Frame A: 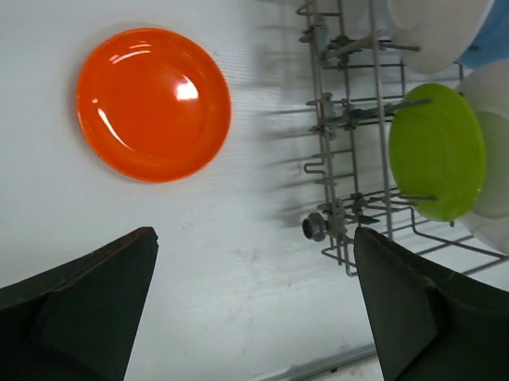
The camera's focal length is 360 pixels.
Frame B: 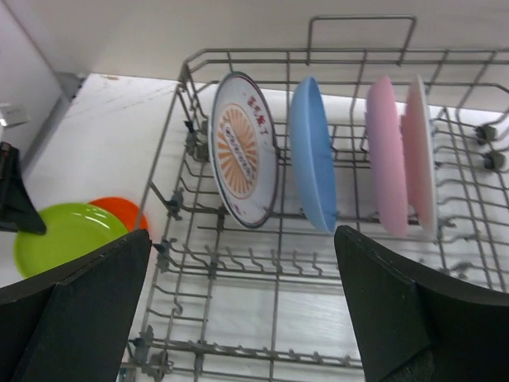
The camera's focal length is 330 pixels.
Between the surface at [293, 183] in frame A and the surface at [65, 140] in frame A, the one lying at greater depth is the surface at [293, 183] in frame A.
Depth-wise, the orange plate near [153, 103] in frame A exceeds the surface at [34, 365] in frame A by 29.6 cm.
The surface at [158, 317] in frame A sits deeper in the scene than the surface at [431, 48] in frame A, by 6.7 cm.
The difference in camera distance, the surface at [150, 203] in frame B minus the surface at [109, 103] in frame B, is -11.6 cm.
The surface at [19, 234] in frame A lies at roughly 34.5 cm from the camera.
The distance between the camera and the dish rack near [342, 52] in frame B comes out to 52.7 cm.
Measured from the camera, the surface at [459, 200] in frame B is 49.4 cm away.
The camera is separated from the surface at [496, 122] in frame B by 54.3 cm.
